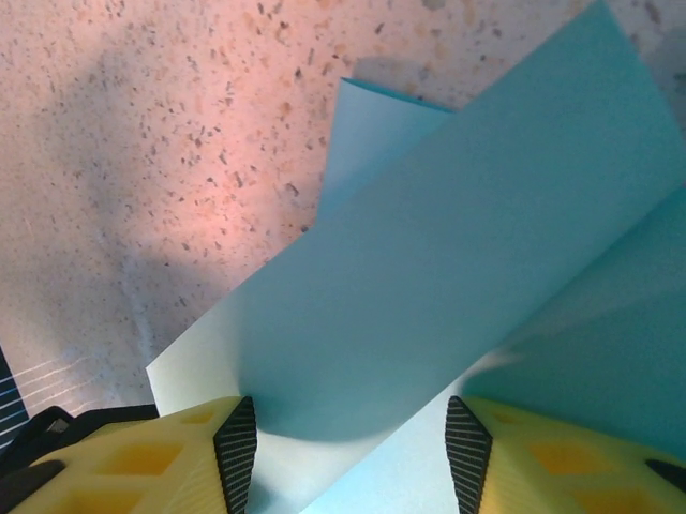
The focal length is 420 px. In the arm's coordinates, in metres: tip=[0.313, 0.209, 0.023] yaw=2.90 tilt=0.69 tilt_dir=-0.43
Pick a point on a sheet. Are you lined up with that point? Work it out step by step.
Sheet: pixel (450, 246)
Where the gripper would land if it went straight down: (350, 417)
Offset right in the image ≈ 0.020 m
Offset up in the image ≈ 0.043 m
Image right, in the arm's axes = (cos(yaw), sin(yaw)) = (cos(2.90), sin(2.90)) = (-0.971, 0.239)
Image up, in the arm's axes = (-sin(yaw), cos(yaw)) = (-0.239, -0.971)
Move = offset right × image right + offset up × image up = 0.020 × (-0.971, 0.239) + 0.043 × (-0.239, -0.971) = (-0.030, -0.037) m
Target = tip + move = (0.313, 0.209) + (-0.030, -0.037) = (0.283, 0.172) m
Length of the move = √((-0.030)² + (-0.037)²) = 0.048 m
Lined up (within 0.02 m)? 0.048 ≥ 0.02, so no
